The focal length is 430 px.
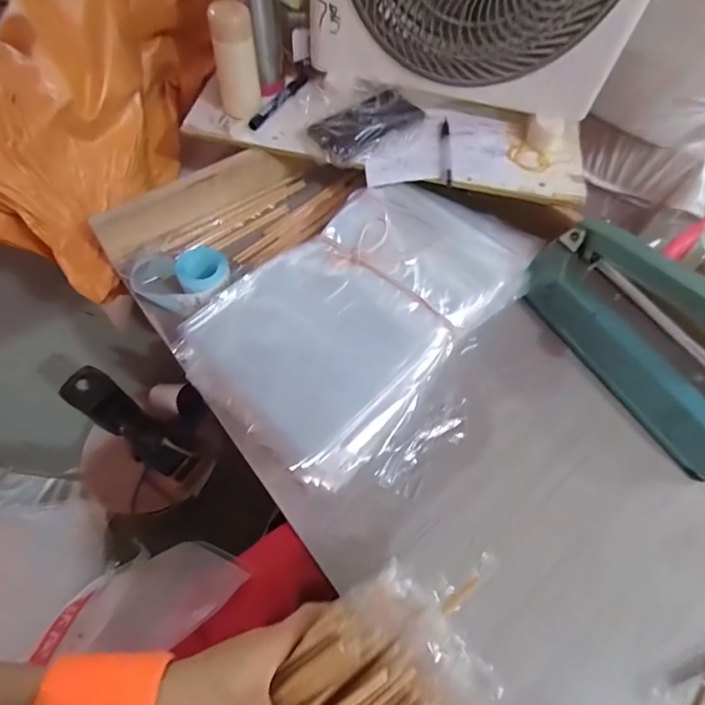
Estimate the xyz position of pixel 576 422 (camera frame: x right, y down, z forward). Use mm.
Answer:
(257, 80, 491)

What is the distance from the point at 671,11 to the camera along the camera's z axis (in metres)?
0.632

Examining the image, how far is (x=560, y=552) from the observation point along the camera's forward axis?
1.363 feet

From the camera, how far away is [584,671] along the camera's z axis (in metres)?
0.374

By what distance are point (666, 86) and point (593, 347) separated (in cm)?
50.6

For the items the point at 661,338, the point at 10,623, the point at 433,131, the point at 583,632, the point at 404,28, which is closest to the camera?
the point at 583,632

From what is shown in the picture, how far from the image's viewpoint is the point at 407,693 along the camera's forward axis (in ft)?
0.961

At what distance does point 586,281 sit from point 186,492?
0.765 m

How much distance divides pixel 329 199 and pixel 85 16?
1.185ft

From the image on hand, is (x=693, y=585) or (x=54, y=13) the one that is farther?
(x=54, y=13)

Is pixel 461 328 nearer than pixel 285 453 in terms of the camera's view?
No

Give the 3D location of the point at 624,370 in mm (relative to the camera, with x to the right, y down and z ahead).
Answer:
(312, 21, 492)

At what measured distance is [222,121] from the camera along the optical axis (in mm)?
588

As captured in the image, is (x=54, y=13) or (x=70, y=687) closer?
(x=70, y=687)

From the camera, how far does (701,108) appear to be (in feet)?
2.241

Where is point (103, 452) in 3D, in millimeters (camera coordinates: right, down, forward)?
(-503, 201, 864)

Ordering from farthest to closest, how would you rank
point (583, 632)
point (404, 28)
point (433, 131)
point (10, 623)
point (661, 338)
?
point (10, 623)
point (433, 131)
point (404, 28)
point (661, 338)
point (583, 632)

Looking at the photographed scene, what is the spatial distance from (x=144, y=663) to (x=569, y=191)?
0.669 m

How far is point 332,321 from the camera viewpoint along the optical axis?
448 millimetres

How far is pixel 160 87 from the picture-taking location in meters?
0.667

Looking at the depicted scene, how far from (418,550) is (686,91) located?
0.809 m

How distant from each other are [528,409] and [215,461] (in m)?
0.605

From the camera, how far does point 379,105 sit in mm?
610
